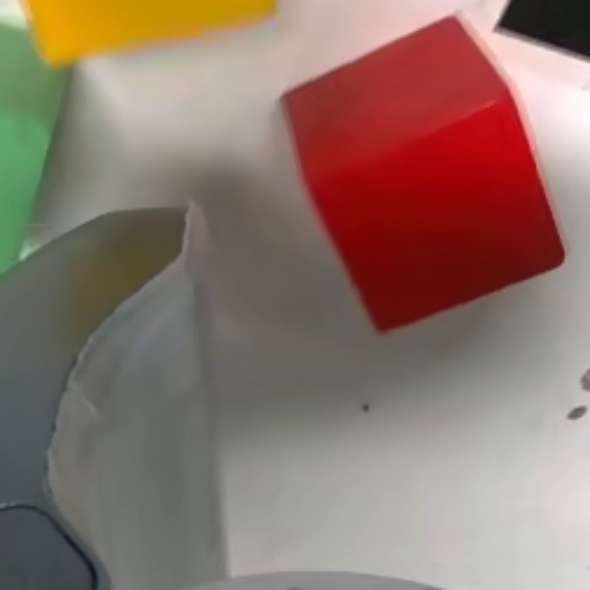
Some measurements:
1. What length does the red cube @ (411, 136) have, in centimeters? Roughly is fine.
around 5 cm
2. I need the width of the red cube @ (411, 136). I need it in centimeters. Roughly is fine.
around 4 cm
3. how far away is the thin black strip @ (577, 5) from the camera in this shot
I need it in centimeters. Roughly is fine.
around 18 cm
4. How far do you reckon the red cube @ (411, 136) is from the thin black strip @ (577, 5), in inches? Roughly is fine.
around 2 in
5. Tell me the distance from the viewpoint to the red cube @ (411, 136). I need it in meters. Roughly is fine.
around 0.16 m
